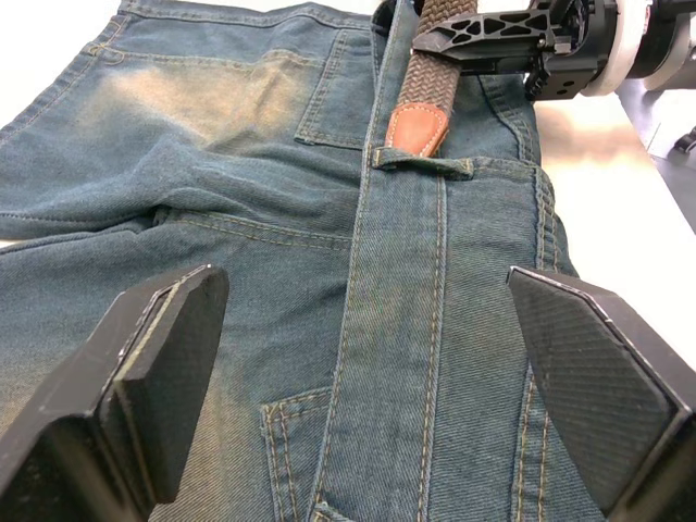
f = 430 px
The real-world distance between the surface at (245, 132) and the surface at (623, 444) is approximately 29.1 cm.
The surface at (623, 444) sits 6.7 cm from the camera.
The surface at (245, 132) and the surface at (686, 274) differ in depth, and the closer of them is the surface at (686, 274).
